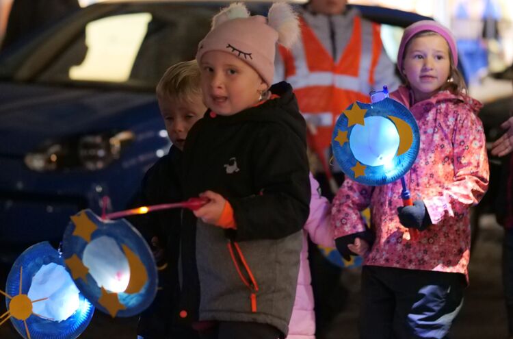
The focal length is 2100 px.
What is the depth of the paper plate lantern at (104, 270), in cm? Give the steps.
Edge pixels: (112, 220), (112, 316)
Actual size ≈ 29.0 cm
Apparent size = 316 − 220 = 96 px
Depth = focal length × actual size ÷ apparent size = 2100 × 29.0 ÷ 96 = 634.4 cm
